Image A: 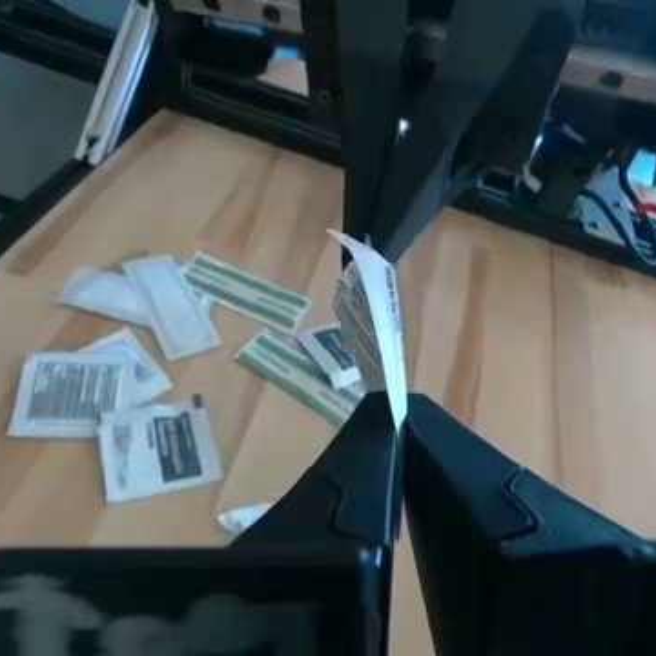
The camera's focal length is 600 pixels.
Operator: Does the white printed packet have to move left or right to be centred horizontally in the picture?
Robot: right
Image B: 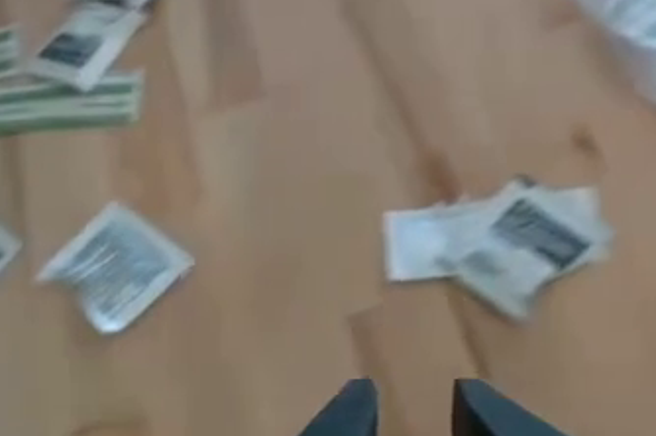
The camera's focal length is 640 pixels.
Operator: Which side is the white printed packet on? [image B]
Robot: left
